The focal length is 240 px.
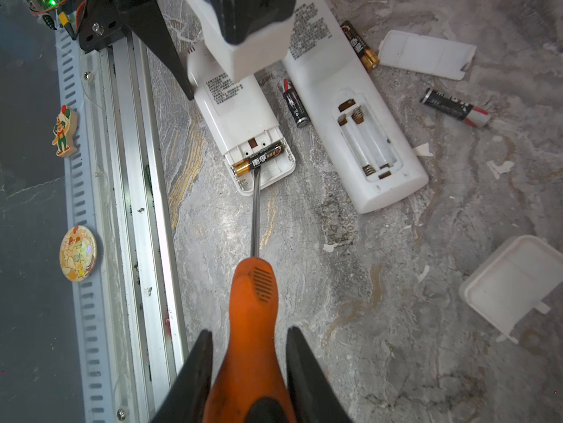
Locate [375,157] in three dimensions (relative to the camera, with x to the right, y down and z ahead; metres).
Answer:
(0.067, -0.037, 0.185)

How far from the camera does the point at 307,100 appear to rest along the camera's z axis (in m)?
0.191

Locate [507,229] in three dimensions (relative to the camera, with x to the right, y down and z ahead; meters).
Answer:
(0.147, 0.011, 0.181)

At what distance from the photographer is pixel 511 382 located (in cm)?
17.6

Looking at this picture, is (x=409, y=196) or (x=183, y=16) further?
(x=183, y=16)

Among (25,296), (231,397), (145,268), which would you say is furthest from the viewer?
(25,296)

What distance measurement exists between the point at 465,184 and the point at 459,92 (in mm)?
63

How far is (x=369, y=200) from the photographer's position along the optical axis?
0.572ft

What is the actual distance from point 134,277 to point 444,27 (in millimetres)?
339

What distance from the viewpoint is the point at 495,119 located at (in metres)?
0.186

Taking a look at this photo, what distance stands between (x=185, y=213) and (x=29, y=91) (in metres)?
0.293

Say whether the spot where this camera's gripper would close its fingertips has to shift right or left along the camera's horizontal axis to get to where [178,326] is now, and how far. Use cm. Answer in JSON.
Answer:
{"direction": "left", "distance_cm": 8.4}

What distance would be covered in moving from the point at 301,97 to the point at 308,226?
9.9cm

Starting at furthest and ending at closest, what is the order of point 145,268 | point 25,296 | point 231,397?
point 25,296 > point 145,268 > point 231,397

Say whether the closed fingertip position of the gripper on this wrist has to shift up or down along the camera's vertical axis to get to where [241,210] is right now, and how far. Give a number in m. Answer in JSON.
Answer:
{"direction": "up", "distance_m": 0.050}

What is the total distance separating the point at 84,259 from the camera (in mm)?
226

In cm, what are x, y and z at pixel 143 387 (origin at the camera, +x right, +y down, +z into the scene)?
(-13.6, 16.3, 21.7)

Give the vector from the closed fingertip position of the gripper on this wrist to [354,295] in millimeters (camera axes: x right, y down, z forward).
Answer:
(69, 11, 99)

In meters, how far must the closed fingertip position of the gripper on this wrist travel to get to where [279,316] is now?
0.112

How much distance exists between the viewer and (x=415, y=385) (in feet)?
0.600

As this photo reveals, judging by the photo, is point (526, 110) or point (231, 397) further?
point (526, 110)

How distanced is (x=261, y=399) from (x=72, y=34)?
0.404 metres

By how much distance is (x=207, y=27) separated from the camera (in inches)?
3.59

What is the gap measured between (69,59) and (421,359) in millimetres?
464

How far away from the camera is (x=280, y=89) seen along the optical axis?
0.212 m

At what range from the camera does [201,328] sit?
8.29 inches

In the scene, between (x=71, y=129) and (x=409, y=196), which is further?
(x=71, y=129)
